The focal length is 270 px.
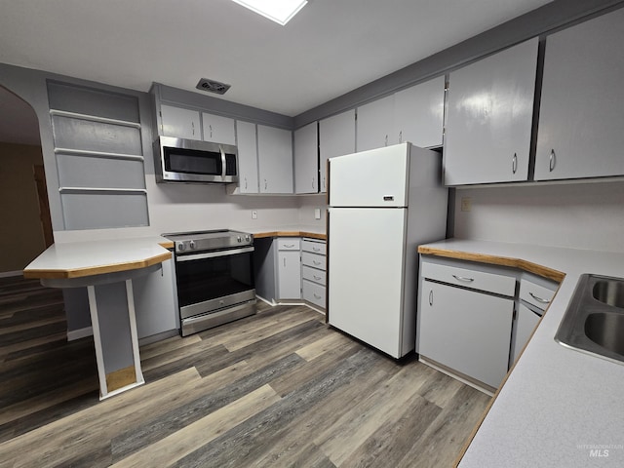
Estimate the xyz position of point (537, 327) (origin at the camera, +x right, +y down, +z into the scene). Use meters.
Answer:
(0.60, 0.25, 0.71)

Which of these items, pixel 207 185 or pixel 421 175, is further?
pixel 207 185

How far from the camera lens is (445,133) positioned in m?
2.05

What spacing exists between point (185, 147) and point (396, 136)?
6.60ft

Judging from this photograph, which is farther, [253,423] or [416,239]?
[416,239]

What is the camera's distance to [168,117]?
2.59 metres

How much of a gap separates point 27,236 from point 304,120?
17.5 ft

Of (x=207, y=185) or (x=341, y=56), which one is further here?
(x=207, y=185)

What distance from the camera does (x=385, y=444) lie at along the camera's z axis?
1.38 m

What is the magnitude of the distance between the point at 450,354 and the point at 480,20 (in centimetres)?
221

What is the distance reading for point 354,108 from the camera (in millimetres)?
2754

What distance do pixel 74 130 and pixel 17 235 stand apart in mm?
3842

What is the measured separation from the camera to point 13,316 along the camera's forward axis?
295cm

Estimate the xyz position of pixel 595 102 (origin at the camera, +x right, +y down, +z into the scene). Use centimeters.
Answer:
(154, -72, 145)

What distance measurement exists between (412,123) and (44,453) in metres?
3.15

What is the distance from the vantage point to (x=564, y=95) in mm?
1536

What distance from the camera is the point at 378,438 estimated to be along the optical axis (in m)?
1.41

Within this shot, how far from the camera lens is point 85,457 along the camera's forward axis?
1319 mm

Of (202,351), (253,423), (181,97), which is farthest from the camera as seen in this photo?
(181,97)

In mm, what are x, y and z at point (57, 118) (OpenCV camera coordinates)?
(-2215, -1004, 2305)

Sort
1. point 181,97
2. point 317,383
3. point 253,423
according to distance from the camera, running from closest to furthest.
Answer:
point 253,423 → point 317,383 → point 181,97

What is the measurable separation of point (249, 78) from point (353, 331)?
2.48m

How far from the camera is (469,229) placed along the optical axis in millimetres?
2215
